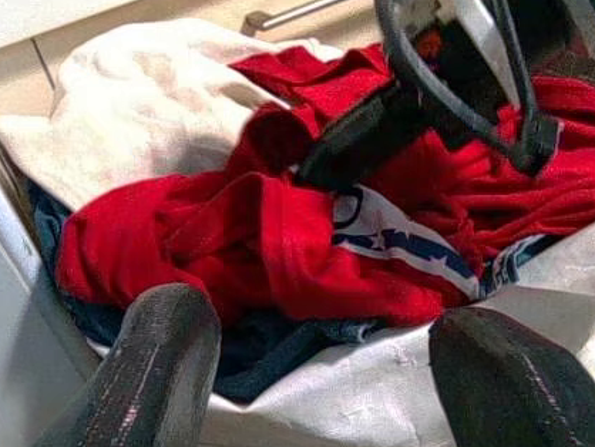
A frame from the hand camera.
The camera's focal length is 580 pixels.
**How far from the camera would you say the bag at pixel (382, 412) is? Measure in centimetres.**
26.6 centimetres.

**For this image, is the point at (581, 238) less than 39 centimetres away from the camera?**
Yes.

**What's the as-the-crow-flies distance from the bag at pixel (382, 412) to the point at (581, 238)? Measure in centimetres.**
14.0 centimetres.

